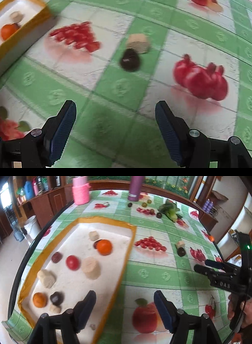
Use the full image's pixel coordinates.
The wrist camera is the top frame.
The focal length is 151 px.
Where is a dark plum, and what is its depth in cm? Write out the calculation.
Location: (130, 60)
Endpoints: (126, 71), (135, 51)
Size in pixels = √((135 - 126)² + (71 - 51)²) = 22 px
True size ≈ 2.7 cm
Distance from the camera = focal length · true size / size in pixels = 151 · 2.7 / 22 = 18.5 cm
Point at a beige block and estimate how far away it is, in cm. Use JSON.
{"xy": [138, 43], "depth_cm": 18.3}
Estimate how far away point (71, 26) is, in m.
0.238
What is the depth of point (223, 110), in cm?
15.1
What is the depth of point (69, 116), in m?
0.097
